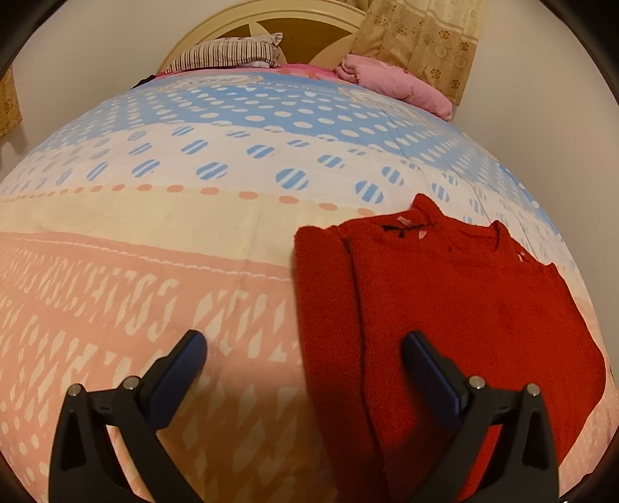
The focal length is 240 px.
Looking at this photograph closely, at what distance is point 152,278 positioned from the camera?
11.9 centimetres

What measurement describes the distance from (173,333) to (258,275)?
59 millimetres

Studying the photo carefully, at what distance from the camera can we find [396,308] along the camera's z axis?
118mm

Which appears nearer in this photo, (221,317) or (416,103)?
(221,317)

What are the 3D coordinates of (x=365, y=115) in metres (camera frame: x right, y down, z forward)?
(0.131, -0.313, 0.415)

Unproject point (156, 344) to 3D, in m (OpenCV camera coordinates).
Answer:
(-0.074, 0.040, 0.099)

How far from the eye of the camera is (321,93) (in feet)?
1.677

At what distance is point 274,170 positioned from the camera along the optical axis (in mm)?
203

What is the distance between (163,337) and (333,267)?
99mm

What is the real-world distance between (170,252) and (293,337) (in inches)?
3.62

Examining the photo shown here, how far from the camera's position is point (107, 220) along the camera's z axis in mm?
137

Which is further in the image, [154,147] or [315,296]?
[154,147]

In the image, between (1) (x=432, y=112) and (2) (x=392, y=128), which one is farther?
(1) (x=432, y=112)

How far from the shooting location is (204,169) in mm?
190

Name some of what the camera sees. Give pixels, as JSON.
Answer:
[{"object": "curtain", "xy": [425, 42]}, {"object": "headboard", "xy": [270, 23]}]

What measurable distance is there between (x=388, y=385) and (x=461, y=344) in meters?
0.060

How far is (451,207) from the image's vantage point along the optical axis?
0.766 ft

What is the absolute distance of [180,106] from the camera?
1.103ft
